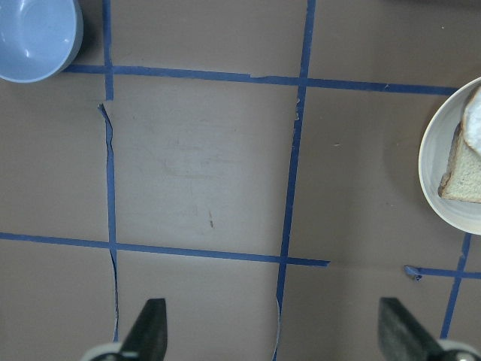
- the bread @ (x=460, y=184) camera depth: 42.4 centimeters
- the bread @ (x=460, y=184) left-right relation to gripper: right
- fingers-to-bread @ (x=460, y=184) vertical offset, gripper frame: 2.4 centimeters up
